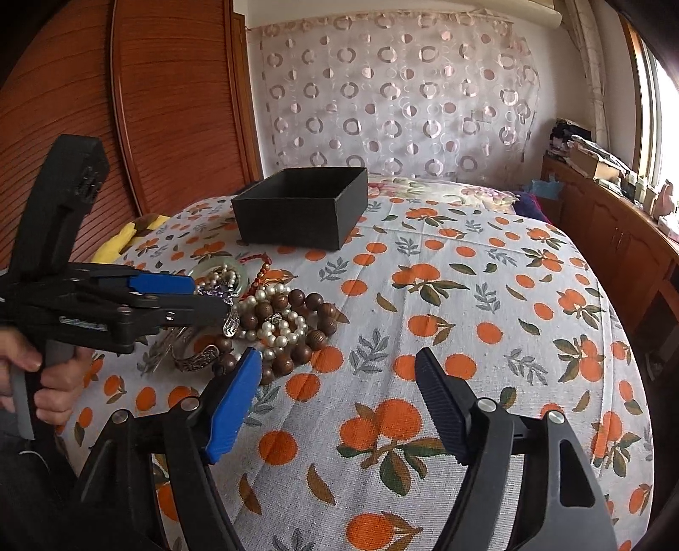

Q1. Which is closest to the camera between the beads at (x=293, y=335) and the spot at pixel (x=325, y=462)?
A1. the spot at pixel (x=325, y=462)

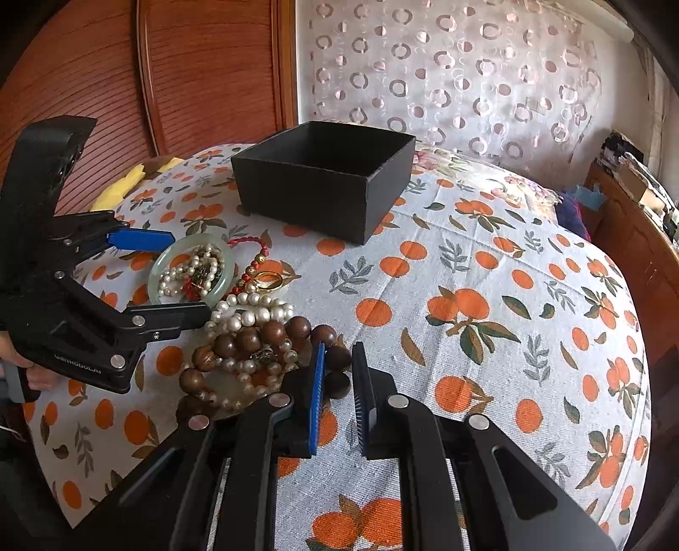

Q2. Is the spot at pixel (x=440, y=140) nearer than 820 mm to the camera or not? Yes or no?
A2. no

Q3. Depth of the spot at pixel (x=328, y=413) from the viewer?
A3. 115 mm

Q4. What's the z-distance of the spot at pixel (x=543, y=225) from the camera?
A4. 224 mm

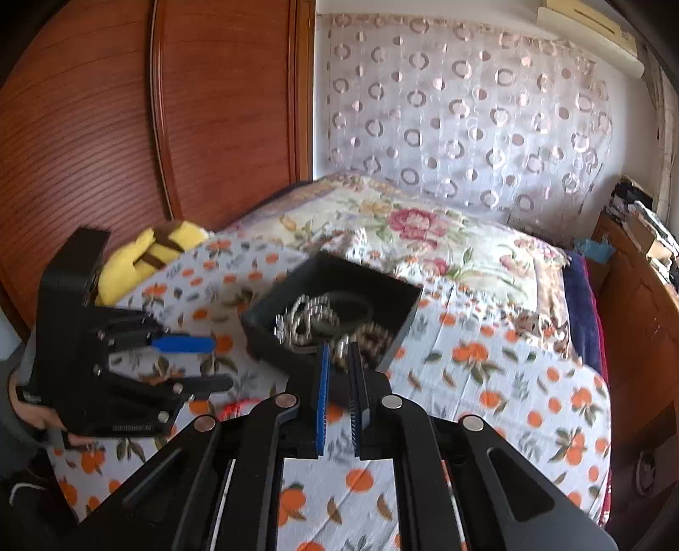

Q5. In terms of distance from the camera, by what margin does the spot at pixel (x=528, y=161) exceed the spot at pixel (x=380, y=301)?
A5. 1045 mm

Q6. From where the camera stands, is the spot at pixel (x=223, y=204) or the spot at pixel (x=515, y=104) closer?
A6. the spot at pixel (x=223, y=204)

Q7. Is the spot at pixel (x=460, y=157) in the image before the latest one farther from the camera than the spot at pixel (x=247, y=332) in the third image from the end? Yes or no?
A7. yes

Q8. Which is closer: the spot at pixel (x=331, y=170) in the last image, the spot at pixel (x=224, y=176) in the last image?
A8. the spot at pixel (x=224, y=176) in the last image

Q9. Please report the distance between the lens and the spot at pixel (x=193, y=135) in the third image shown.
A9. 717 mm

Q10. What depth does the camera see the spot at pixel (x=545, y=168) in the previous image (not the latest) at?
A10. 1348 mm

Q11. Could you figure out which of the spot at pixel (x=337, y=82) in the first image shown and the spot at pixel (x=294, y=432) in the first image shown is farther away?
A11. the spot at pixel (x=337, y=82) in the first image shown

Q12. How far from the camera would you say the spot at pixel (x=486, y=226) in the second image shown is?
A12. 216 mm

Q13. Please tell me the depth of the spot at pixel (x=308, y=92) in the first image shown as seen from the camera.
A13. 1713 mm

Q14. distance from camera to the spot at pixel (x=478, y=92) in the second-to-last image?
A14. 1255 mm

